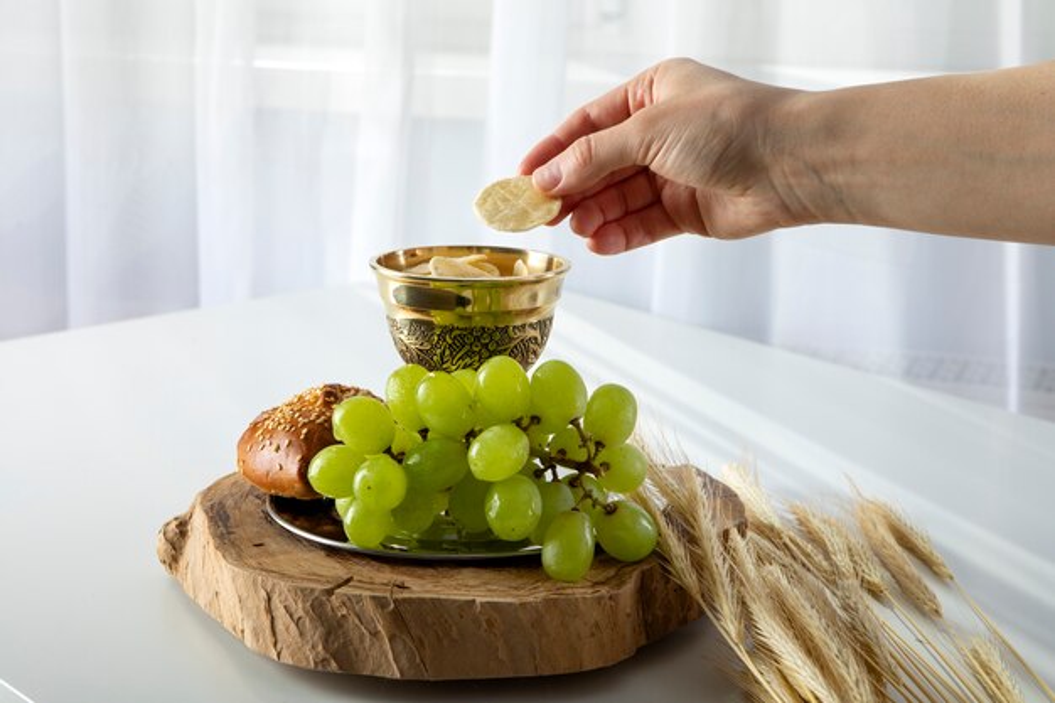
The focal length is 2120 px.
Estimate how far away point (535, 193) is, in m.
1.233
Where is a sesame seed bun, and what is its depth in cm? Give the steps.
Pixel: (292, 440)
Edge pixels: (253, 482), (341, 385)
Size in the image = √((341 - 253)² + (482 - 385)²) = 131 px
True size ≈ 6.5 cm
Depth = focal length × true size / size in the image = 2120 × 6.5 / 131 = 105.2 cm
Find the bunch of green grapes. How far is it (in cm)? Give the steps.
Pixel: (491, 461)
Edge pixels: (322, 450), (642, 477)
Size in the image = √((642 - 322)² + (477 - 450)²) = 321 px
True size ≈ 15.1 cm
Depth = focal length × true size / size in the image = 2120 × 15.1 / 321 = 99.7 cm
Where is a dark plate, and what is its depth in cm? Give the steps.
Pixel: (393, 547)
Edge pixels: (268, 513), (538, 553)
Size in the image = √((538 - 268)² + (553 - 513)²) = 273 px
True size ≈ 13.0 cm
Depth = focal length × true size / size in the image = 2120 × 13.0 / 273 = 101.0 cm
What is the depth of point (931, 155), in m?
1.139
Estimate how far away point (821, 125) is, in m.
1.171
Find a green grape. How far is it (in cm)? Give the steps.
Pixel: (568, 547)
Edge pixels: (562, 580), (575, 511)
Size in the image = √((575 - 562)² + (580 - 511)²) = 70 px
True size ≈ 3.2 cm
Depth = focal length × true size / size in the image = 2120 × 3.2 / 70 = 96.9 cm
